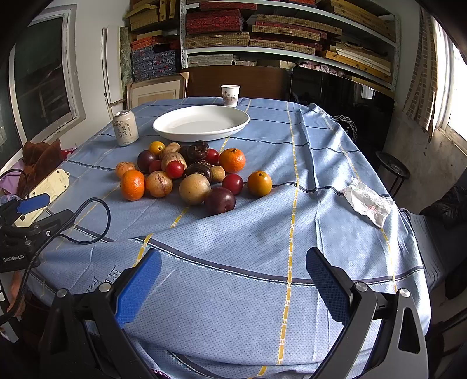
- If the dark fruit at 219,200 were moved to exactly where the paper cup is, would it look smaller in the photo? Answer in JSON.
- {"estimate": "yes"}
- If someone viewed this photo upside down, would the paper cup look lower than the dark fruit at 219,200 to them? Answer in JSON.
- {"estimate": "yes"}
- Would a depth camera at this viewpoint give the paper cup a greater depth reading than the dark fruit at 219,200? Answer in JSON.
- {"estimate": "yes"}
